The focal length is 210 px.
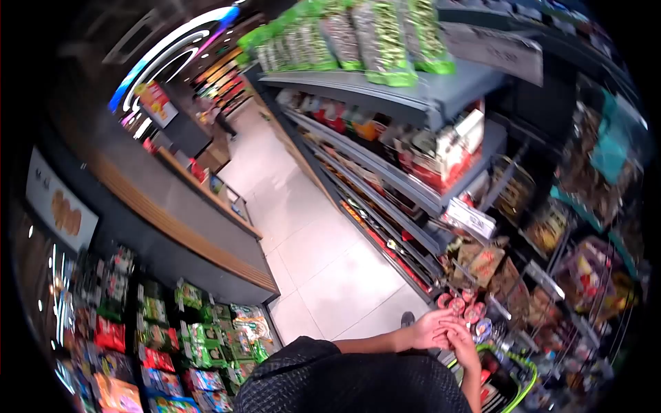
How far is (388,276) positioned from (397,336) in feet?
4.11

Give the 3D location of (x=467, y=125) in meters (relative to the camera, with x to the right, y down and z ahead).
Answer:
(0.257, -0.166, 0.330)

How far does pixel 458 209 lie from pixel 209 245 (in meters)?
1.59

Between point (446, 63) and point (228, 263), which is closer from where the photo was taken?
point (446, 63)

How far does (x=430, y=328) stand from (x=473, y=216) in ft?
0.97

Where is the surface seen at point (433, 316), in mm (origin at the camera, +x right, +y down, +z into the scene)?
(234, 252, 421)

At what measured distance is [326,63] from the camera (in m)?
0.49

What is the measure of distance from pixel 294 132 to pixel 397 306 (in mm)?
1475

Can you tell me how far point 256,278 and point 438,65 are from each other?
1959 mm

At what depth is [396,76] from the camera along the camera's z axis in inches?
11.20

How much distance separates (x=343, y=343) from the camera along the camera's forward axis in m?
0.44

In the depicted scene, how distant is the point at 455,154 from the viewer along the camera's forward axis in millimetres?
363

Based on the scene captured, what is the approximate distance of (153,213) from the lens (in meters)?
0.99

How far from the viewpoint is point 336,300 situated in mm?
1683

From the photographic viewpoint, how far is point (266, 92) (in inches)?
43.75

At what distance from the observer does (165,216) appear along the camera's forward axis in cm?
108.0

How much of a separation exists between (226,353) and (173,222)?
3.233 feet

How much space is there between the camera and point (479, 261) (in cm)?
61.0

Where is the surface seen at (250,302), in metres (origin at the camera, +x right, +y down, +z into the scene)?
(-0.802, 0.866, 1.739)
